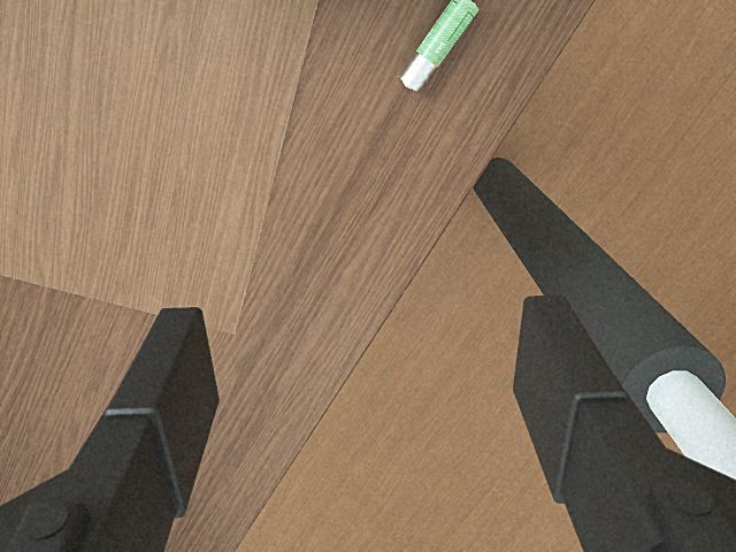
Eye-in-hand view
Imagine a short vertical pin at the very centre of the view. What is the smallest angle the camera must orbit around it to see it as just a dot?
Roughly 24°.
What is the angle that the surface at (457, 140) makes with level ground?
Roughly 0°.
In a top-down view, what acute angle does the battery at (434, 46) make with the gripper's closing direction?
Roughly 53°.
